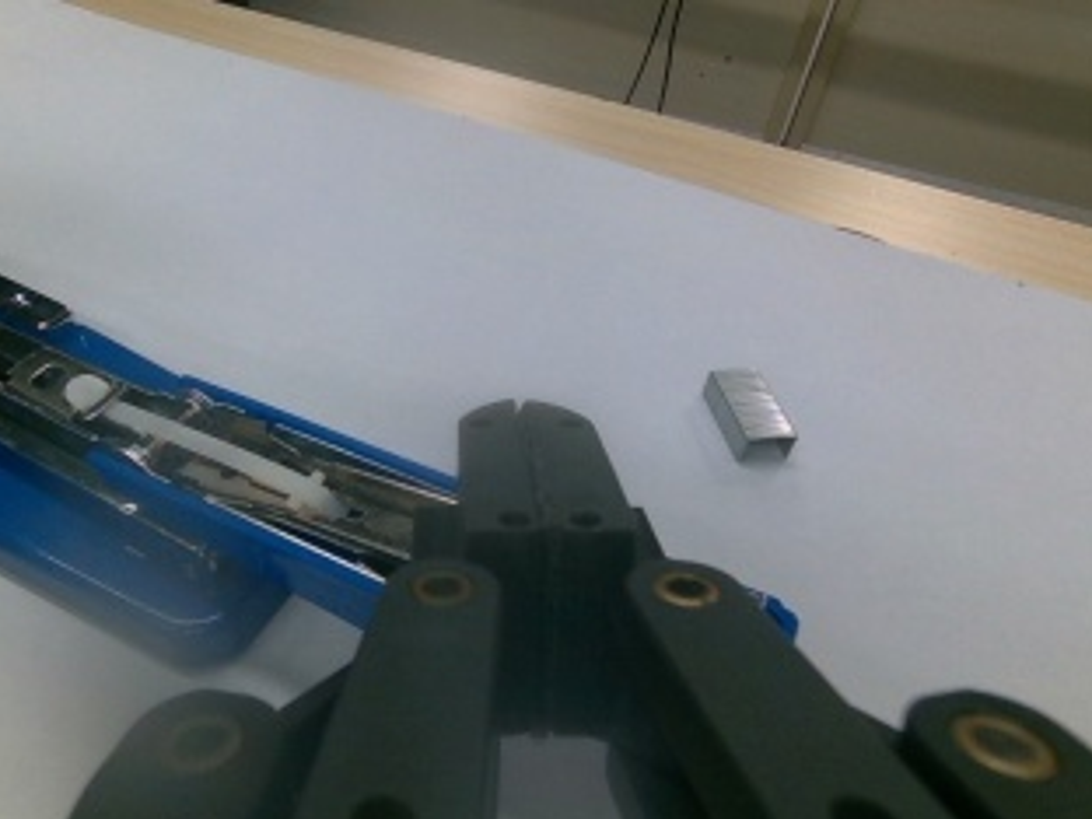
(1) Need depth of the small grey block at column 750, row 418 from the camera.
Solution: 17.8 cm
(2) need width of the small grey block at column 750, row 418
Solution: 1.4 cm
